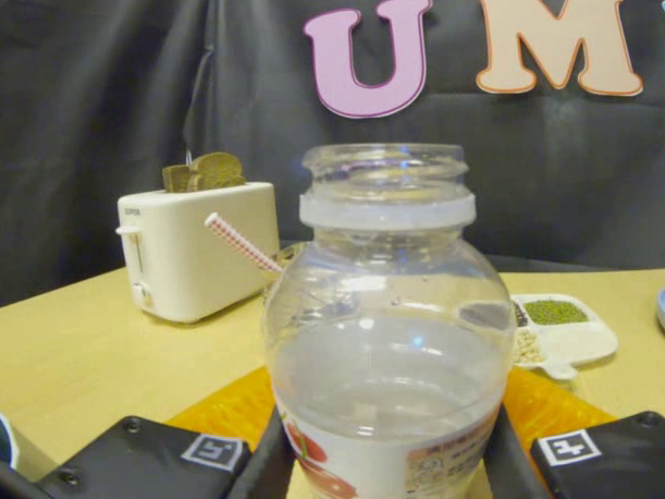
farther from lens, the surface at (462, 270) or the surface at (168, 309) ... surface at (168, 309)
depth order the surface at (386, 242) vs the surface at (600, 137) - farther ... surface at (600, 137)
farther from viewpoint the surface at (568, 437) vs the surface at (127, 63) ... surface at (127, 63)
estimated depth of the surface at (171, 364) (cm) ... 29
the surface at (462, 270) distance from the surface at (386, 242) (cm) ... 2
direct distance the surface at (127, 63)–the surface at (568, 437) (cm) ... 102
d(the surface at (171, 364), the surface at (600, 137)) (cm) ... 73
